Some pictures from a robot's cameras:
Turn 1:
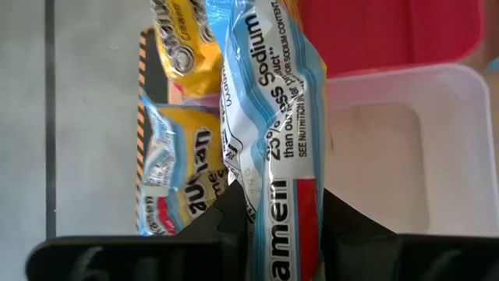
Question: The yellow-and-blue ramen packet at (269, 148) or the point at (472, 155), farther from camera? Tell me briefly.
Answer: The point at (472, 155) is the more distant one.

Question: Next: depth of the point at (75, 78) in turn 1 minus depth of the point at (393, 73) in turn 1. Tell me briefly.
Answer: 114.8 cm behind.

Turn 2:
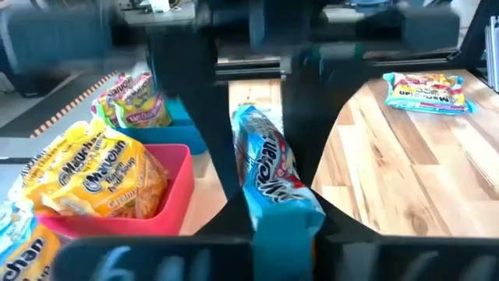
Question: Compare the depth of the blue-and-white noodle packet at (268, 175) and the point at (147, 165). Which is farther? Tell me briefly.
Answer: I think the point at (147, 165).

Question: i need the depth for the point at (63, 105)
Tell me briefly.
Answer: I'd say 249.6 cm.

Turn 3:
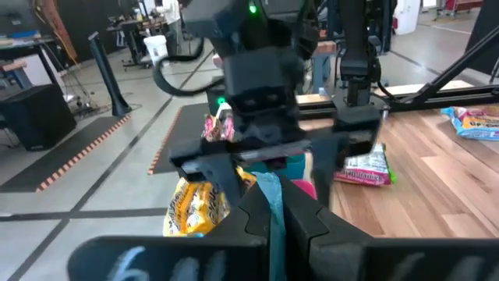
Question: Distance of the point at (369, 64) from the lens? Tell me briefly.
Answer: 57.4 cm, roughly.

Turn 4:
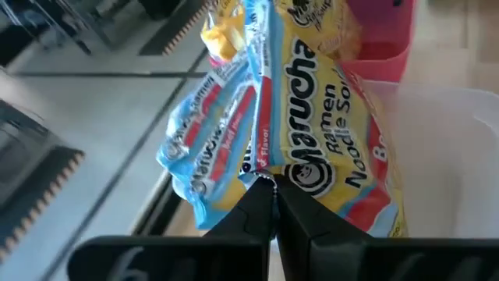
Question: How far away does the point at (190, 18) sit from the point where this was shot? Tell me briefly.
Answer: It's about 272.2 cm away.

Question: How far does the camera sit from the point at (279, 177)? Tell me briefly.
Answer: That's 10.1 cm.

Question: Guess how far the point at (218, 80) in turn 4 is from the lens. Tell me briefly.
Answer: About 16.7 cm from the camera.

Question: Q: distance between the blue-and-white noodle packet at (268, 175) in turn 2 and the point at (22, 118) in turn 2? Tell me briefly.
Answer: Looks like 314.4 cm.

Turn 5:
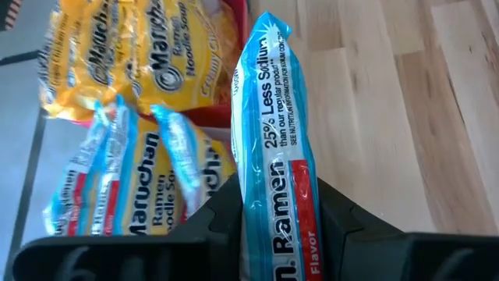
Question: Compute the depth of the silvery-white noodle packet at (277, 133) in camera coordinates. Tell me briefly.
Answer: Maybe 8.0 cm.

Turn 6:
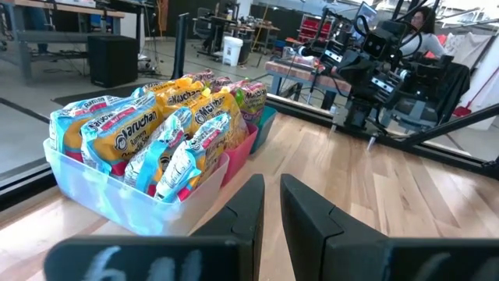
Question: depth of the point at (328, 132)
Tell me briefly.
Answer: Somewhere near 69.4 cm.

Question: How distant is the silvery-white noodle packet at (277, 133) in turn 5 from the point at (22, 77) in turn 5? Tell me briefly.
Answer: Approximately 228.2 cm.

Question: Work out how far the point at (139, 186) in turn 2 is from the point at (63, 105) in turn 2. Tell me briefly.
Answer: Somewhere around 280.4 cm.

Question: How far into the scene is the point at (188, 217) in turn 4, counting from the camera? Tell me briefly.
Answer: The point at (188, 217) in turn 4 sits about 24.0 cm away.

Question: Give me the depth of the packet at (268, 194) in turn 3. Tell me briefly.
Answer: 8.4 cm, roughly.

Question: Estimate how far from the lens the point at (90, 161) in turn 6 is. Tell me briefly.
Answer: Somewhere near 24.5 cm.

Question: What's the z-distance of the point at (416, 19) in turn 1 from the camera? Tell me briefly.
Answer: Close to 19.3 cm.

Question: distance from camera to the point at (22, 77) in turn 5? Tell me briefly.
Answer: I'd say 169.3 cm.

